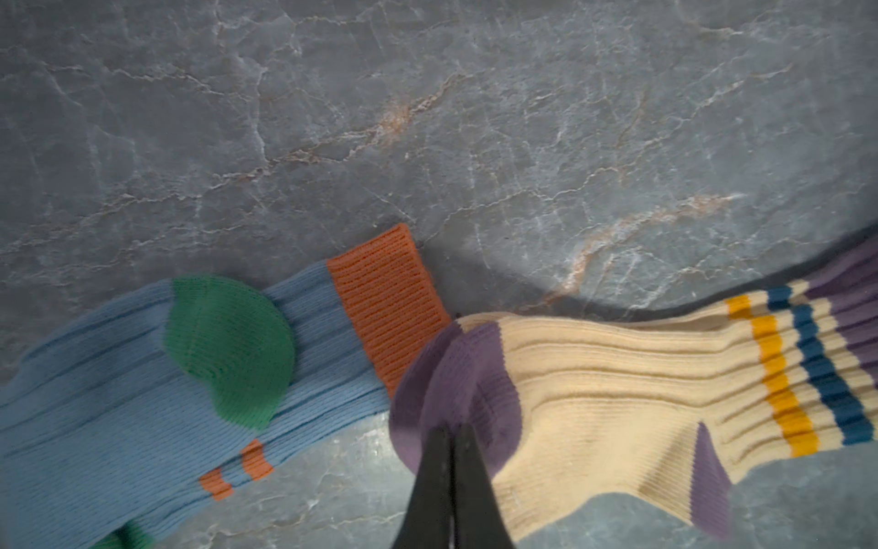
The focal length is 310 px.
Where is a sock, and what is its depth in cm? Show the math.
Location: (138, 401)
Edges: (151, 284), (256, 476)
Size in pixels = sqrt((256 - 151)**2 + (476 - 284)**2) = 219 px
Physical size ~ 9.1 cm
Depth = focal length * physical size / size in pixels = 310 * 9.1 / 219 = 12.9 cm
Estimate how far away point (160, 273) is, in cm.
13.9
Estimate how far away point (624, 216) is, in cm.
15.9
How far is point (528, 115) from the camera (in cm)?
15.2
